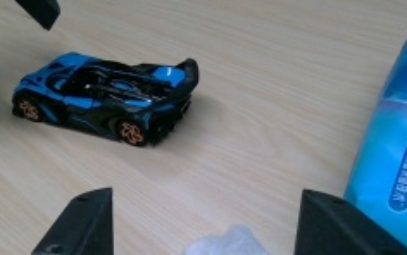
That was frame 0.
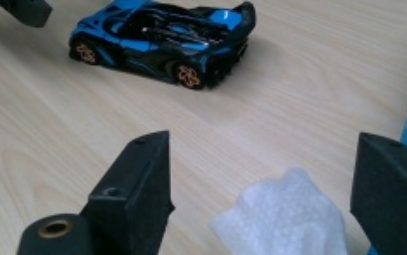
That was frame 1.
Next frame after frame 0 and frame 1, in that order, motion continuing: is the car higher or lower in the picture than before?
higher
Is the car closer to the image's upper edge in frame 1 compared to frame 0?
yes
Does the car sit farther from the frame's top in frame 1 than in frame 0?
no
